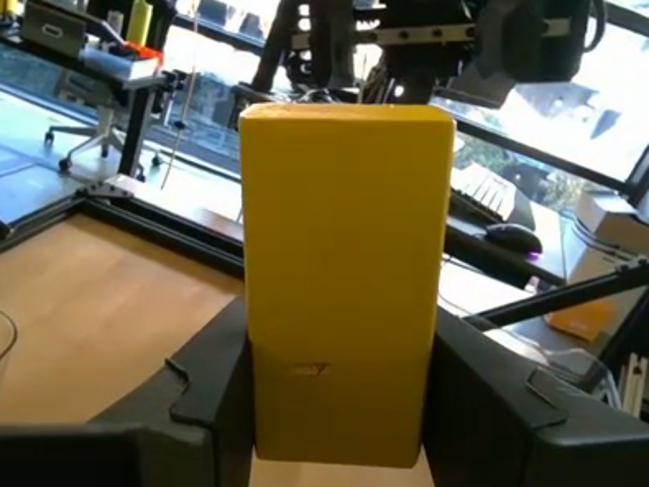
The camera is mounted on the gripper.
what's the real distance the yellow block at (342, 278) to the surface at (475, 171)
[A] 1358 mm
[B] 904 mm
A
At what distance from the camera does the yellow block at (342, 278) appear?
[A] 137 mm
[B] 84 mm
B
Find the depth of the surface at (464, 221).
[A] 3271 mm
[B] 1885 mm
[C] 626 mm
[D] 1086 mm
D
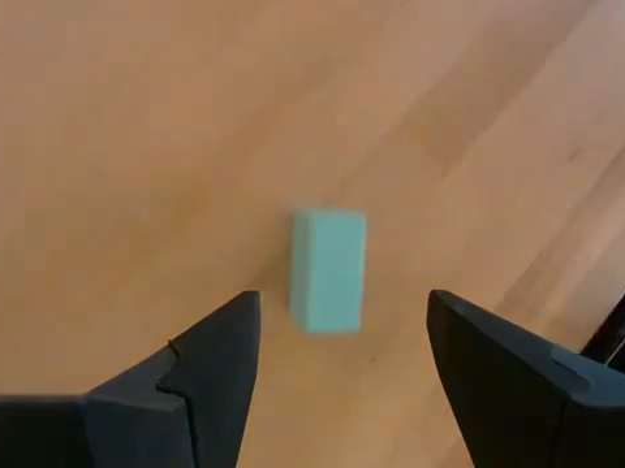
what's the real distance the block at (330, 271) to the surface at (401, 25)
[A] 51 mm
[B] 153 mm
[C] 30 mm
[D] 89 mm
B
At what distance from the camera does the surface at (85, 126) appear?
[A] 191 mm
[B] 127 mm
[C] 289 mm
A
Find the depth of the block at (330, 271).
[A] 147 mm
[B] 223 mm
B
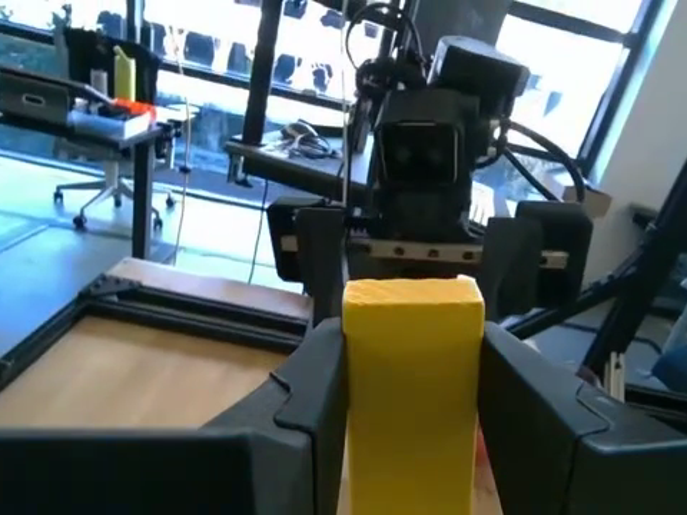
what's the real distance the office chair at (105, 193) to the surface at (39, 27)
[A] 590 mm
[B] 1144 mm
B
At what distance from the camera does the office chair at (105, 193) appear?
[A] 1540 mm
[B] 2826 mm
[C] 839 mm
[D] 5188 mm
B
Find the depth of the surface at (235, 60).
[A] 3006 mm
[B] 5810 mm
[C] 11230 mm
A
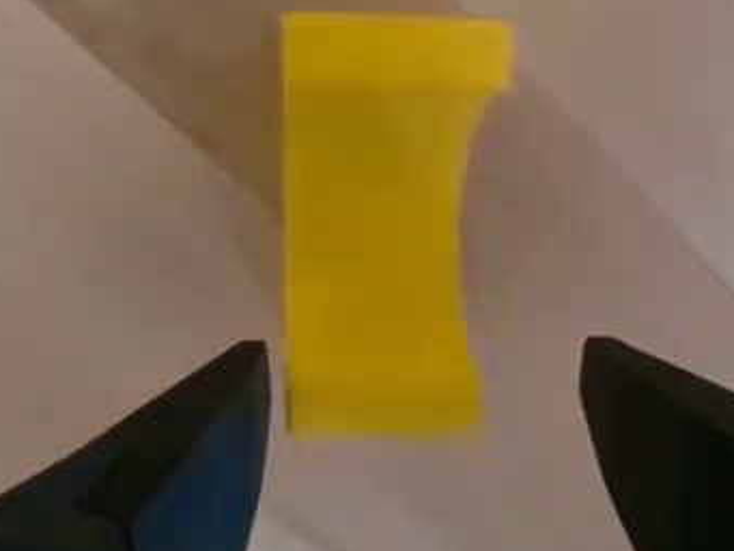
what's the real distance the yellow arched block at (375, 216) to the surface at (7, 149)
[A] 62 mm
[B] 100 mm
A
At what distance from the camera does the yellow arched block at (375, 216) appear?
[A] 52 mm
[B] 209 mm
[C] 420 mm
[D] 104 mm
D
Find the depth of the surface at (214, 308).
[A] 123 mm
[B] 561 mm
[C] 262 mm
A
